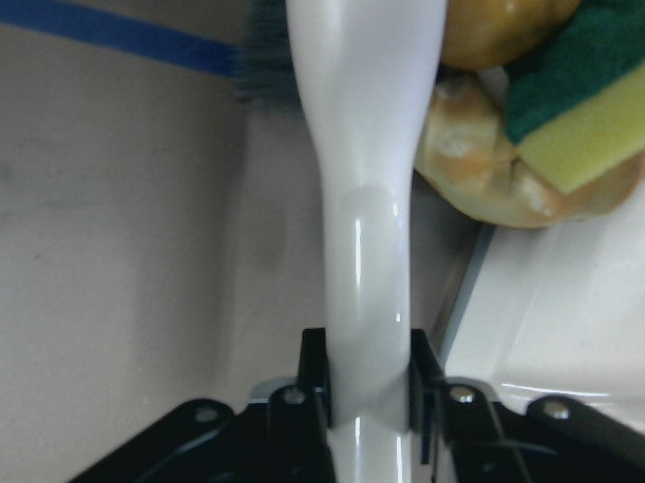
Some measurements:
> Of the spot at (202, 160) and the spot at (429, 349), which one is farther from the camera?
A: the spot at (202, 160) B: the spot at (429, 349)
A: the spot at (202, 160)
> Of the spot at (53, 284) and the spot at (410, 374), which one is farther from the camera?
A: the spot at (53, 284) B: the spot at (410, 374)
A: the spot at (53, 284)
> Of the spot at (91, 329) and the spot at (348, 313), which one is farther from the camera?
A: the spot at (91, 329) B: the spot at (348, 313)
A: the spot at (91, 329)
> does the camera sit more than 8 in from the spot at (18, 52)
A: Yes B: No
B: No
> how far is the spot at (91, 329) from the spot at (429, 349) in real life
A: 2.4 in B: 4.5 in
B: 4.5 in
